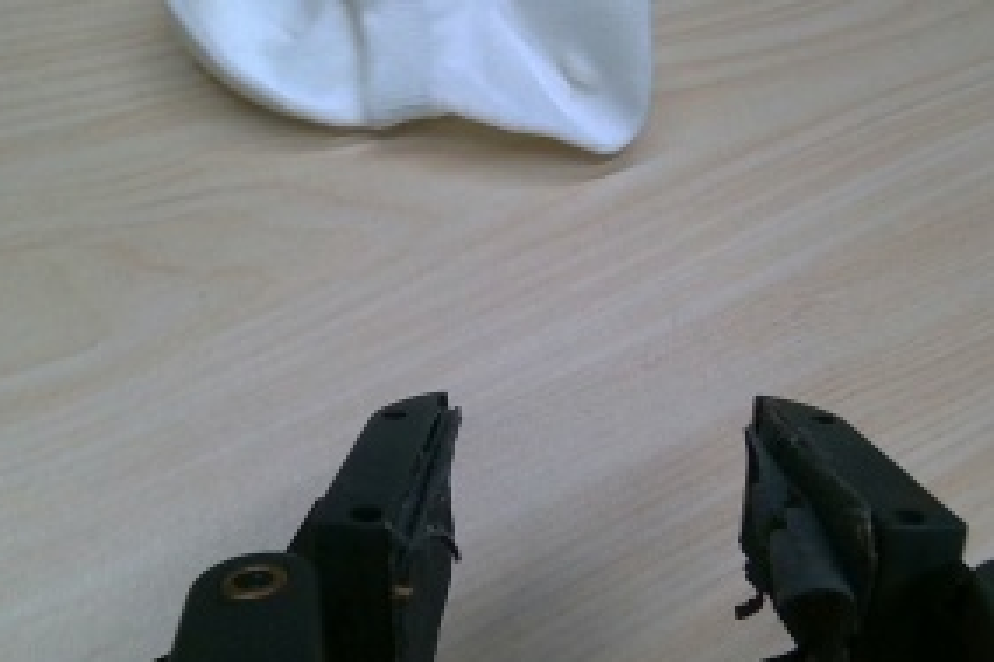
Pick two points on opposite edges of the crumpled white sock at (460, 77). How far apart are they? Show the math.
Actual span ≈ 9.8 cm
Edges: (222, 77), (649, 77)
Apparent span = 649 − 222 = 427 px
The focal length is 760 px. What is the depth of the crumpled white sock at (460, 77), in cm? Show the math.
Depth = focal length × actual span ÷ apparent span = 760 × 9.8 ÷ 427 = 17.4 cm
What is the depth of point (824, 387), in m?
0.157
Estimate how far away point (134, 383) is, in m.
0.136
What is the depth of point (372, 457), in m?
0.083
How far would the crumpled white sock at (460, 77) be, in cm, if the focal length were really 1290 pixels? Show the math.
Depth = focal length × actual span ÷ apparent span = 1290 × 9.8 ÷ 427 = 29.6 cm
